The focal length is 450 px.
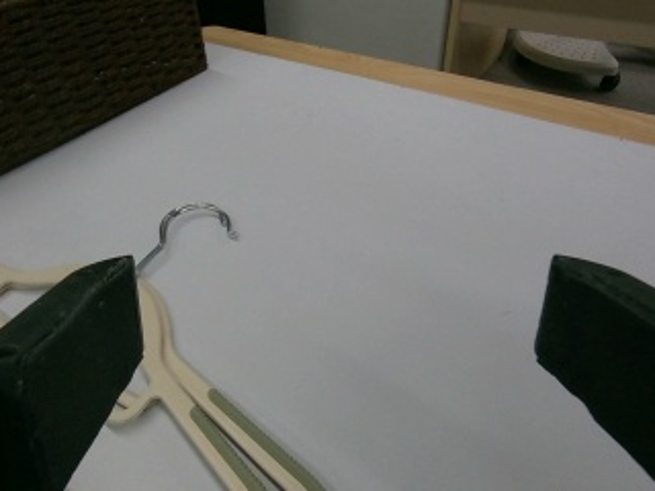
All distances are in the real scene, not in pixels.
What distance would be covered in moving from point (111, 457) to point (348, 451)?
0.112 meters

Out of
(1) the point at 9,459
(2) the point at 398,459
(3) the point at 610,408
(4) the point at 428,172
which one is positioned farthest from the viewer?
(4) the point at 428,172

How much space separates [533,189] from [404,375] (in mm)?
186

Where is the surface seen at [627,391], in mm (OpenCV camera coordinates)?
(50, 25, 78)

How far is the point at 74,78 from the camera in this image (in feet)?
1.301

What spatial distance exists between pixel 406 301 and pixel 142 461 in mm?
162

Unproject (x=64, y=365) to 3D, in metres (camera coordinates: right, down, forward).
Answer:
(-0.040, 0.018, 0.065)

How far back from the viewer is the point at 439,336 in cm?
24.7

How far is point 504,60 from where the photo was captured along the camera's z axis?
187.9 centimetres

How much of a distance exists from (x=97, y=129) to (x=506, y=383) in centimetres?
42.4

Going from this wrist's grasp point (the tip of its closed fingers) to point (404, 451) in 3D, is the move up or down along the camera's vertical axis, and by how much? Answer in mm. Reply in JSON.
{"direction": "down", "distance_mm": 87}

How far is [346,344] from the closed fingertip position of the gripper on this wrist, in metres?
0.141

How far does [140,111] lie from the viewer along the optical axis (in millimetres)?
457

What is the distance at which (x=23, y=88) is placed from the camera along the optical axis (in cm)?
36.4

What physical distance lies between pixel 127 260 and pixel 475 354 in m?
0.200

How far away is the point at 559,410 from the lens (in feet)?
0.706

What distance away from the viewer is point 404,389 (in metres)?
0.225

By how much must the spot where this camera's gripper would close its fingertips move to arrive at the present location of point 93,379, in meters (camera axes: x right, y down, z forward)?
(-0.040, 0.016, -0.041)

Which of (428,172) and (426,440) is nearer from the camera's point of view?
(426,440)

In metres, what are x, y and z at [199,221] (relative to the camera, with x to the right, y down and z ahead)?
(-0.095, -0.017, 0.324)

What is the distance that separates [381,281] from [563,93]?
1.710 m

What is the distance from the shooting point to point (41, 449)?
59mm

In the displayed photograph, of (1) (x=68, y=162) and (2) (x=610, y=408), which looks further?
(1) (x=68, y=162)

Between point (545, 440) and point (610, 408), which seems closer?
point (610, 408)

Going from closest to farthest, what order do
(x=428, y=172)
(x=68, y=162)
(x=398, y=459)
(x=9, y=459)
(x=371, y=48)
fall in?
(x=9, y=459) < (x=398, y=459) < (x=428, y=172) < (x=68, y=162) < (x=371, y=48)

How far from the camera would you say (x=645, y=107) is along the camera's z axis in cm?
155.9

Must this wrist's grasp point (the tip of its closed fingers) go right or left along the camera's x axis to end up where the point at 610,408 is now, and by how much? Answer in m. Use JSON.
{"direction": "right", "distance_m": 0.049}
